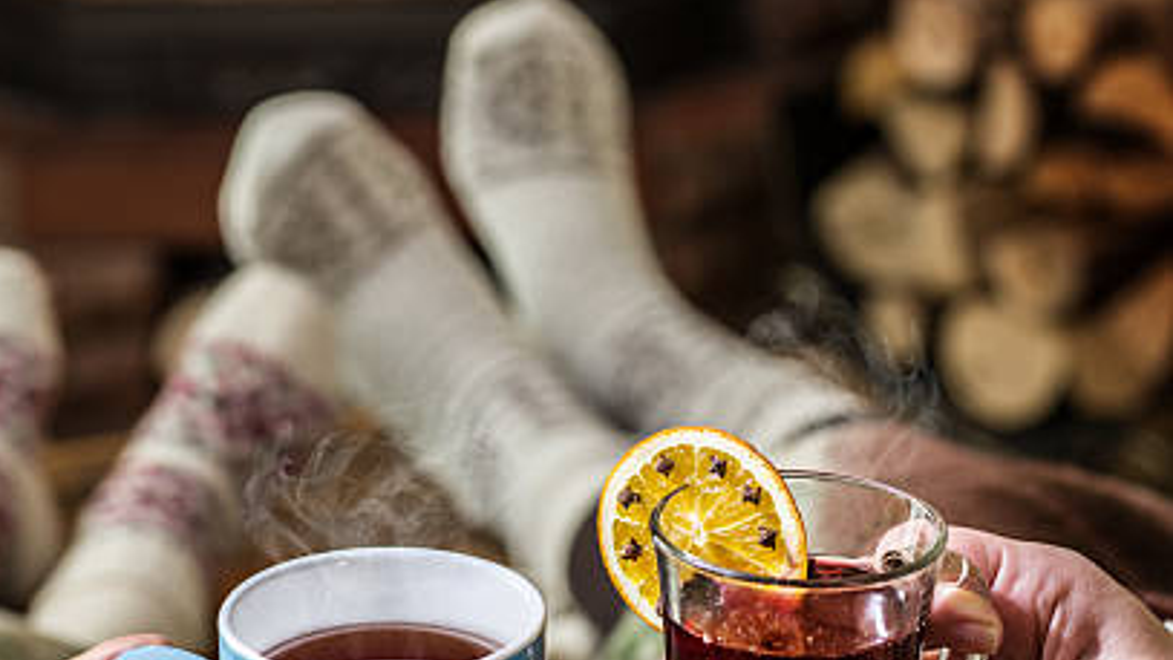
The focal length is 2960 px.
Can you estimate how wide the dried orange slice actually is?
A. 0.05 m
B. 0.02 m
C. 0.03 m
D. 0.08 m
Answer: A.
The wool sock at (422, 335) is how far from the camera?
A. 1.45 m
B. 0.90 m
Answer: A.
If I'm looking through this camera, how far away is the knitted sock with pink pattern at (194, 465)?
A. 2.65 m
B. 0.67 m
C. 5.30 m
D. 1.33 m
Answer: D.
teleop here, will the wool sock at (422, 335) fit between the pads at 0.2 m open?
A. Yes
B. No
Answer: A.
